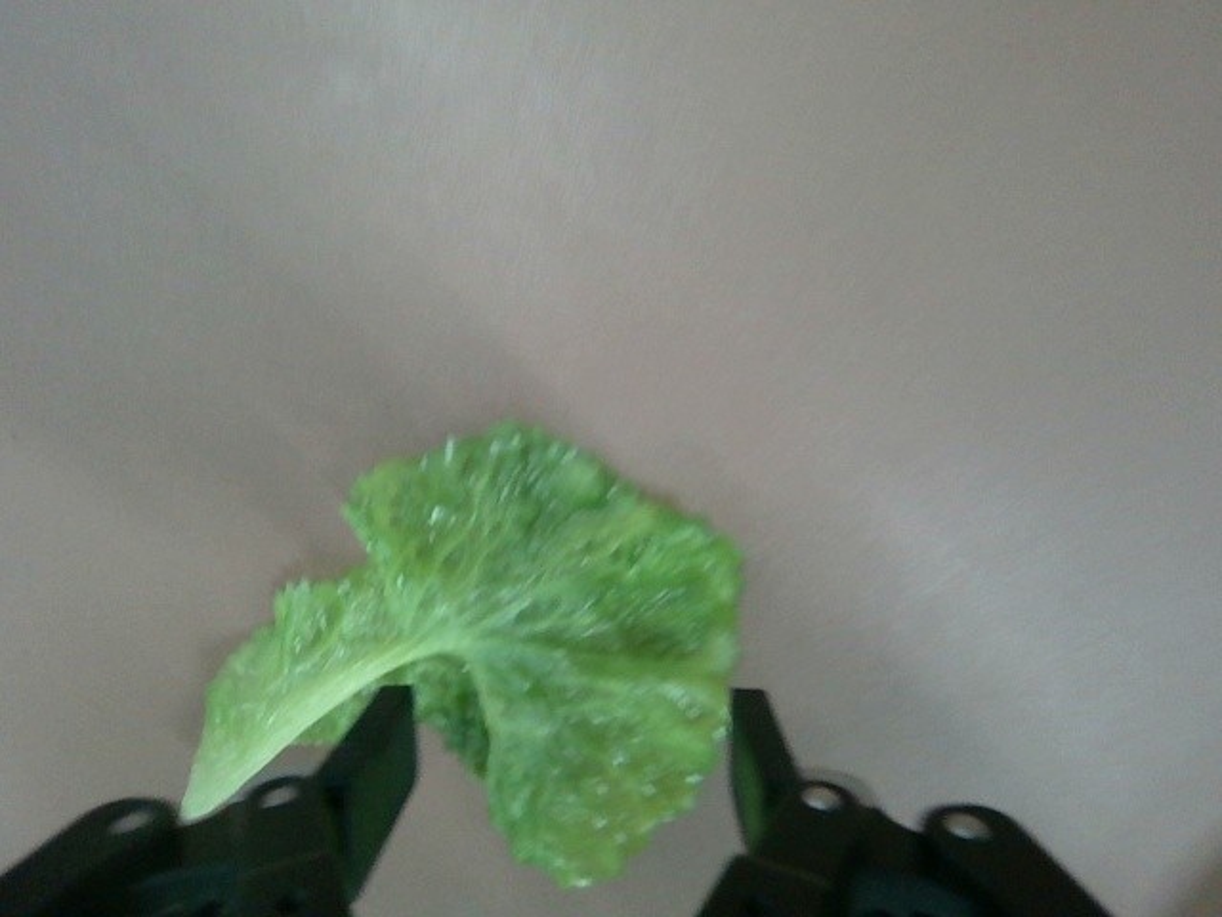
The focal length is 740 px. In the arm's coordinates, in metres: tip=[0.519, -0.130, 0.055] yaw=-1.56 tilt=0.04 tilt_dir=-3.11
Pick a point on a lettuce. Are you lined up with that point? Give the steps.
Lettuce: at (548, 606)
Where the gripper would land: (580, 665)
Error right in the image ≈ -0.009 m
Error up in the image ≈ 0.016 m
Image right, in the arm's axes = (cos(yaw), sin(yaw)) = (cos(-1.56), sin(-1.56)) = (0.011, -1.000)
Image up, in the arm's axes = (-sin(yaw), cos(yaw)) = (1.000, 0.011)
Move = error right × image right + error up × image up = -0.009 × (0.011, -1.000) + 0.016 × (1.000, 0.011) = (0.016, 0.009) m
Target = tip + move = (0.519, -0.130) + (0.016, 0.009) = (0.535, -0.121) m
Length of the move = √(0.016² + 0.009²) = 0.018 m
Lined up (within 0.02 m)? 0.018 < 0.02, so yes
